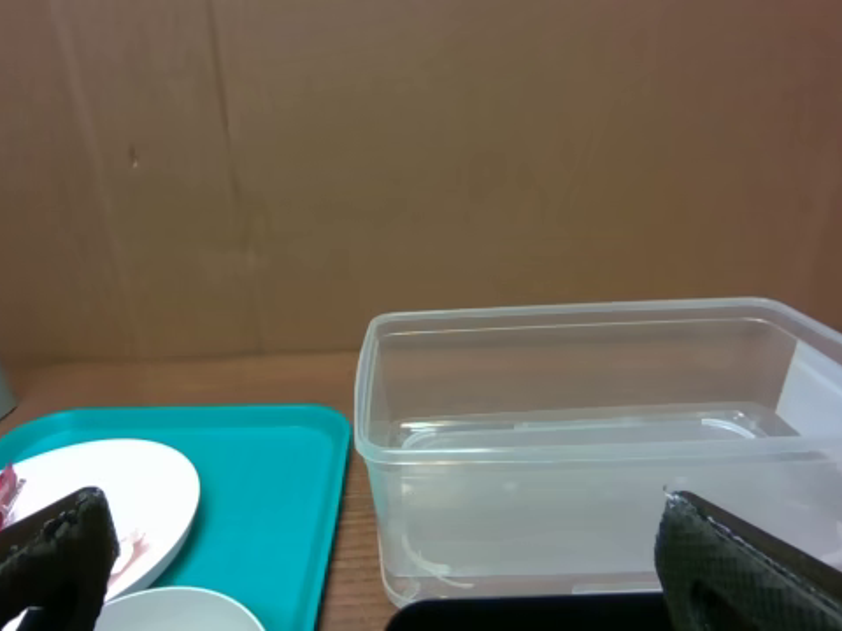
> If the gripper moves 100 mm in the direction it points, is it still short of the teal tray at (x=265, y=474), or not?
Yes
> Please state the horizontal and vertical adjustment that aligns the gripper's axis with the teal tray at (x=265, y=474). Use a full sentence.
To center the teal tray at (x=265, y=474) on the tool axis, the gripper moves 92 mm left and 226 mm down.
